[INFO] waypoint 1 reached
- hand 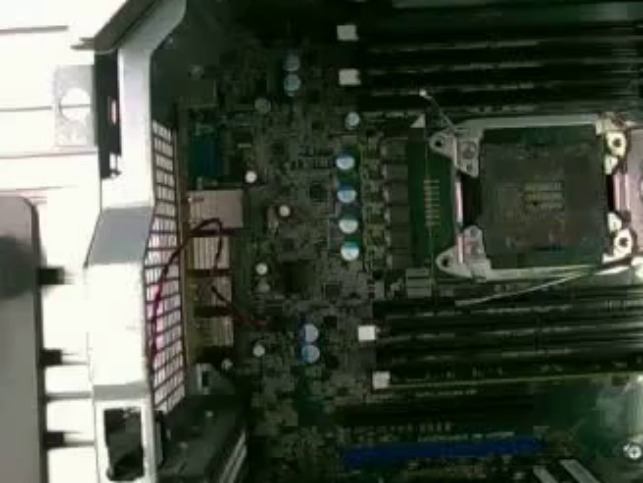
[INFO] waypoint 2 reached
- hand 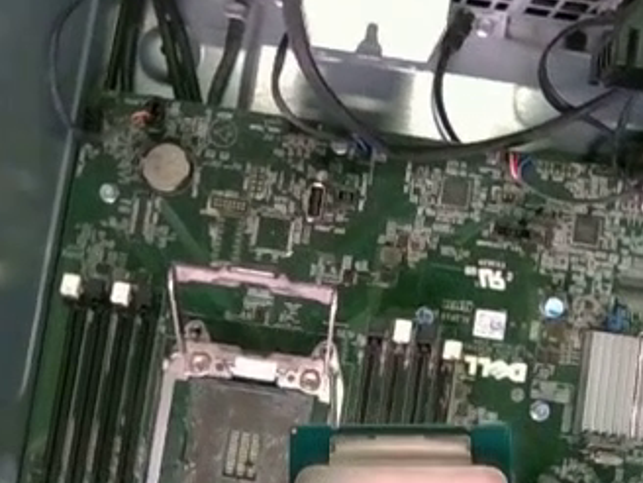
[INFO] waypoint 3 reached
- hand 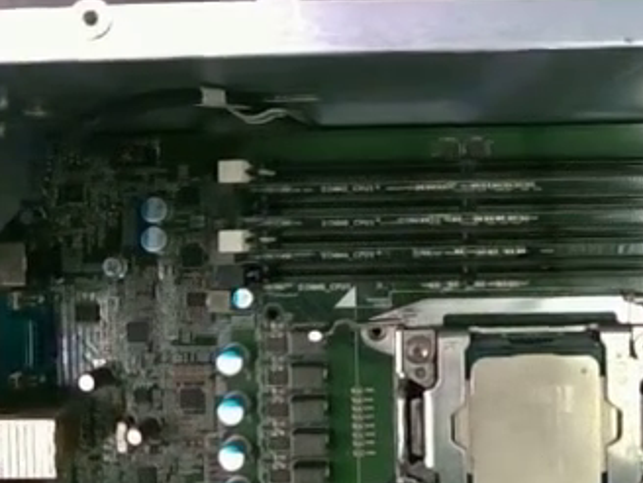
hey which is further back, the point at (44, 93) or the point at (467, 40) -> point at (44, 93)
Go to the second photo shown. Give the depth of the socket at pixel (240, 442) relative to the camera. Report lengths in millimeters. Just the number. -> 328
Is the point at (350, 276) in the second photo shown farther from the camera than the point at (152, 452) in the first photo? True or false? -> True.
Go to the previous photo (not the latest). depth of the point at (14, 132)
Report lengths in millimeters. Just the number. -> 277
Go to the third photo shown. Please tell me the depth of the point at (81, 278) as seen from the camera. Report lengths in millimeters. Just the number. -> 248
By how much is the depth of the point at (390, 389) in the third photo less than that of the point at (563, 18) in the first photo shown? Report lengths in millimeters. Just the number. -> 115
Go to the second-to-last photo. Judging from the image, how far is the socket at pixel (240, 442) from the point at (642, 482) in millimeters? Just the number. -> 170
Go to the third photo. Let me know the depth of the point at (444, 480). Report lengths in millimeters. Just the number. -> 234
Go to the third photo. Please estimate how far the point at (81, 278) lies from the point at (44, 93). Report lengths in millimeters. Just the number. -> 85
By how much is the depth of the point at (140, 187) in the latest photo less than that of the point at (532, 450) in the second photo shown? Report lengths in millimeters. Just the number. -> 81
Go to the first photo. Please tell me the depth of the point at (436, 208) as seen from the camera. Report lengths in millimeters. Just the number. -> 359
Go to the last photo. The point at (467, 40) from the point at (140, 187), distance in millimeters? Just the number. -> 172
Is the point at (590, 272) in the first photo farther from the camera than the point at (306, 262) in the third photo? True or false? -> True.
